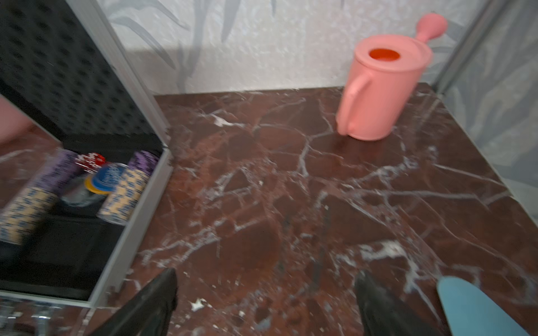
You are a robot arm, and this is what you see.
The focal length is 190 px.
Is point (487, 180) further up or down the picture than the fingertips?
up
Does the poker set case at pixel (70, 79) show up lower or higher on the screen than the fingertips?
higher
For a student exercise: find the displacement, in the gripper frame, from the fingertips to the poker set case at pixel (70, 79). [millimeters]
left 263, up 75 and forward 213
